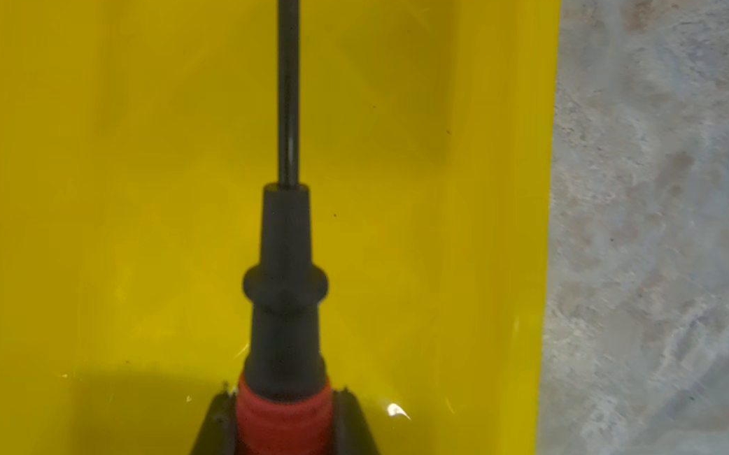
[request] I want to know how far the spot at pixel (527, 287) is from the camera.
[reply] Roughly 14.1 cm.
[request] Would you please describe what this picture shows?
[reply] A black probe-like tool with a thin dark shaft and a red section is held over a yellow plastic bin, with a mottled grey surface to the right.
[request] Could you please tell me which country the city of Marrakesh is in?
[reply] Marrakesh is in Morocco.
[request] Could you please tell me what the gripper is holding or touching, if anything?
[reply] A black and red probe-like tool
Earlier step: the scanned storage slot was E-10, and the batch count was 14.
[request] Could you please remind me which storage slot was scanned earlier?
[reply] The storage slot scanned earlier was E-10.
[request] Can you tell how far the bin seen at (24, 169) is from the camera?
[reply] Somewhere near 15.3 cm.
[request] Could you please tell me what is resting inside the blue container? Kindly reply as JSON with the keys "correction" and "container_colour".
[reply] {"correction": "The container is not blue, and nothing is clearly seen resting inside it.", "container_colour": "yellow"}
